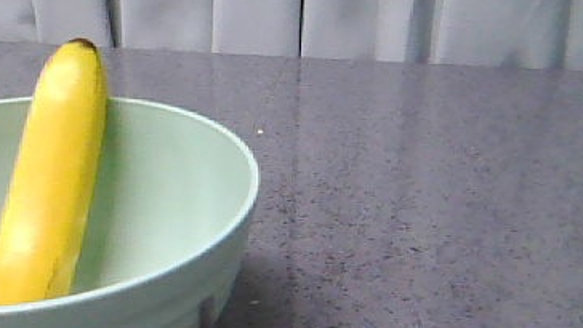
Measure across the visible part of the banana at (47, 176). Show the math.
True size ≈ 4.0 cm
Endpoints: (15, 168), (96, 190)
Apparent size = √((96 - 15)² + (190 - 168)²) = 84 px
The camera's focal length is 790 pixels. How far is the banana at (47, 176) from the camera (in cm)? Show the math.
Depth = focal length × true size / apparent size = 790 × 4.0 / 84 = 37.6 cm
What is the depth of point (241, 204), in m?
0.337
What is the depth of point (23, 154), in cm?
38.1
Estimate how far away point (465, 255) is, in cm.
45.6
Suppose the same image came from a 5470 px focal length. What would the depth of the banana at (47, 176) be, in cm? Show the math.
Depth = focal length × true size / apparent size = 5470 × 4.0 / 84 = 260.5 cm
